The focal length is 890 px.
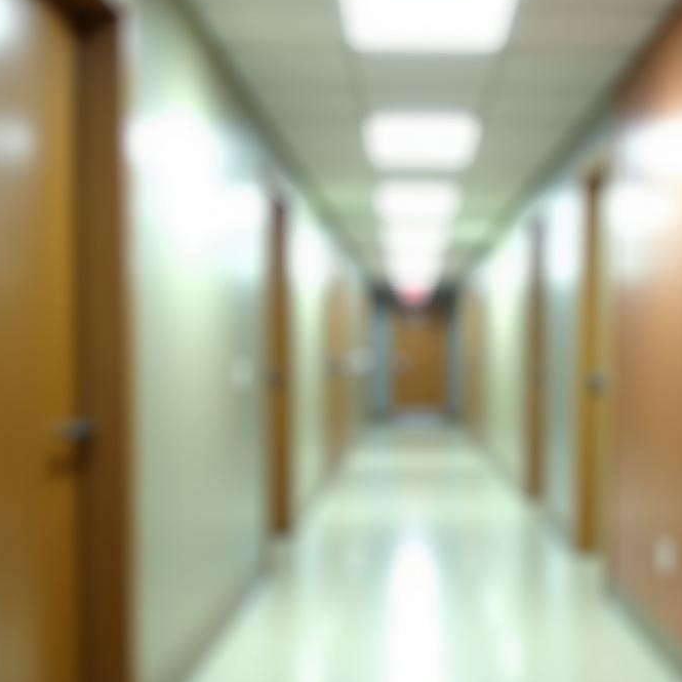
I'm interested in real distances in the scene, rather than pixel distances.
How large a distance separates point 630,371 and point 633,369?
0.06m

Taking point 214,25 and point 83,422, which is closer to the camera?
point 83,422

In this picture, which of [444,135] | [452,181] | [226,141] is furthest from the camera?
[452,181]

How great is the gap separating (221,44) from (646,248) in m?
2.09

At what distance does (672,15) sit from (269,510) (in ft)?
12.1

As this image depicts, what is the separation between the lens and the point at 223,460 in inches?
163

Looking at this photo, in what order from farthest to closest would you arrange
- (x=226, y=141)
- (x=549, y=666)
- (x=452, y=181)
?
(x=452, y=181), (x=226, y=141), (x=549, y=666)

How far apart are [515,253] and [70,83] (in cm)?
626

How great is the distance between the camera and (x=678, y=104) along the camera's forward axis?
3523 millimetres

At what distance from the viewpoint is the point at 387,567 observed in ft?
17.1

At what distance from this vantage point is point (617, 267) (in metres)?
4.47

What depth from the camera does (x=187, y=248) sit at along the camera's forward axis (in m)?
3.53

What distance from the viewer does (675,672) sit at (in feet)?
10.9

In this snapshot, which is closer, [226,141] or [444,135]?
[226,141]

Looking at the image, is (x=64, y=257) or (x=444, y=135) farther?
(x=444, y=135)

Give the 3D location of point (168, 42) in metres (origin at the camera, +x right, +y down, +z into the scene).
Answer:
(-0.61, -1.07, 3.36)

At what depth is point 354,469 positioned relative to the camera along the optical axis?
1020 centimetres

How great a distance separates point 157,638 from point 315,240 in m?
5.42

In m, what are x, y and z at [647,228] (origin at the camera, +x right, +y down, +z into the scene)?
(1.37, -0.50, 3.94)

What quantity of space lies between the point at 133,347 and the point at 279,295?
3.51m

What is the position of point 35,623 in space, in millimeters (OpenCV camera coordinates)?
(-808, 748, 2368)

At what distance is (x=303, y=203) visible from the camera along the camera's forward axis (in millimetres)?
7144

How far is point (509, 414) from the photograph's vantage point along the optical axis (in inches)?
355
